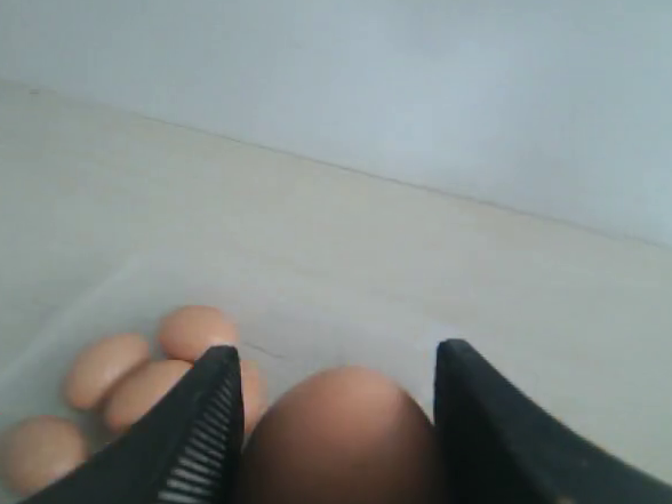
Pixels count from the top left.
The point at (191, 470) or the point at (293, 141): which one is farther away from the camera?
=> the point at (293, 141)
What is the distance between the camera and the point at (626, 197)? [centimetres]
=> 48.1cm
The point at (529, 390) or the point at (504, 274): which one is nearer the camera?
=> the point at (529, 390)
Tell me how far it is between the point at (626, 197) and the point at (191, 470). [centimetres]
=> 48.8cm
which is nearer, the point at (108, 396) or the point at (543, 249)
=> the point at (108, 396)
